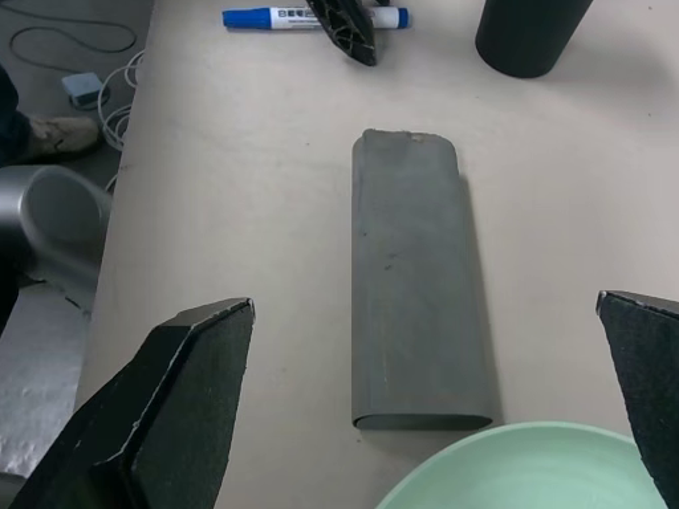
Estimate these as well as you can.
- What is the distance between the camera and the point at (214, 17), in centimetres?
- about 32.2 centimetres
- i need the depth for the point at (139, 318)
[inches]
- about 8.7 inches
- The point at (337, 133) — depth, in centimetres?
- about 28.2 centimetres
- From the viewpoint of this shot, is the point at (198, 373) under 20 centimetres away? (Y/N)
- Y
